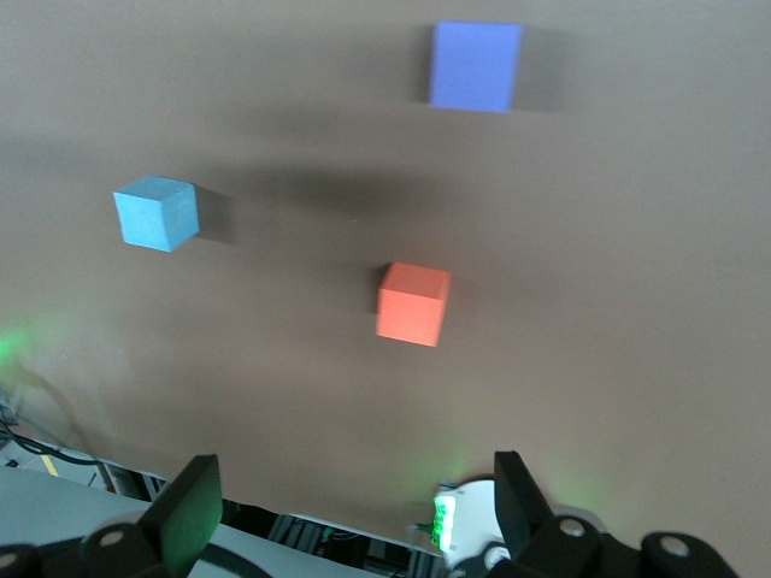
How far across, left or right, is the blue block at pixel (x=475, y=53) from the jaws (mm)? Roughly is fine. right: 76
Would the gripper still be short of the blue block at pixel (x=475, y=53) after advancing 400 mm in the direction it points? No.
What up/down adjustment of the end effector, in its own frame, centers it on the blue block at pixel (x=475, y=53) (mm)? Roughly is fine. up: 212
